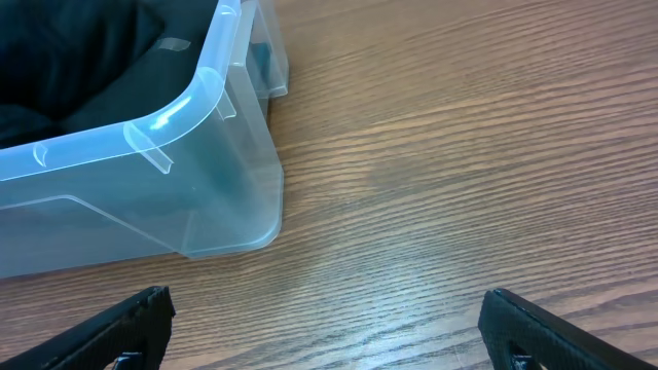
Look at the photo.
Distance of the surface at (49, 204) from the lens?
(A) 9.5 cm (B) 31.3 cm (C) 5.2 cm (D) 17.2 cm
(D)

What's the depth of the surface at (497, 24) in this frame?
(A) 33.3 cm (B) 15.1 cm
(A)

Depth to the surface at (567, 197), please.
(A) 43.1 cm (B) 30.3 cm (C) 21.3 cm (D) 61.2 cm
(C)

